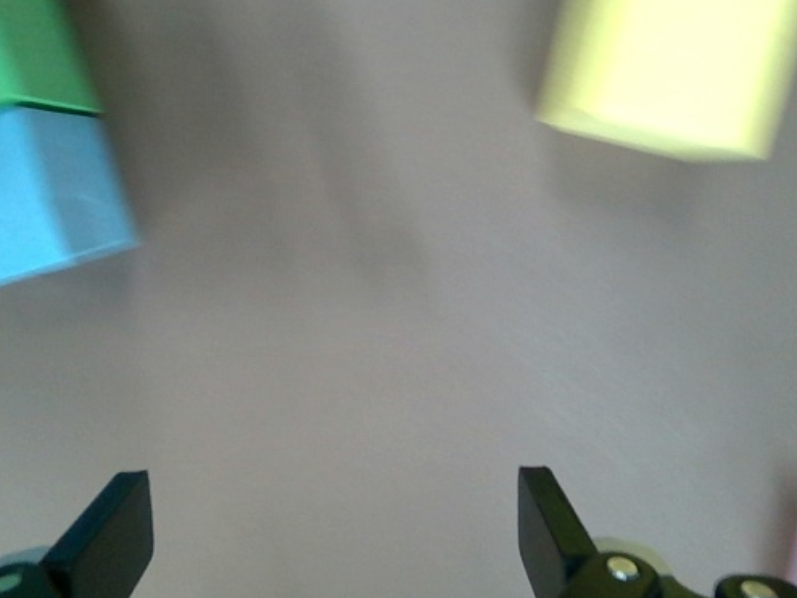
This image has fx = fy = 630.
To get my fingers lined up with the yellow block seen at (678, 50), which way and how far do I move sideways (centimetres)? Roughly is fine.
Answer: right 12 cm
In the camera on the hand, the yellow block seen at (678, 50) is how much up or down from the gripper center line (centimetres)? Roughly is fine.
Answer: up 12 cm
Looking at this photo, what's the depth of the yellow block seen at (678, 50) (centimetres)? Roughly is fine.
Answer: 21 cm
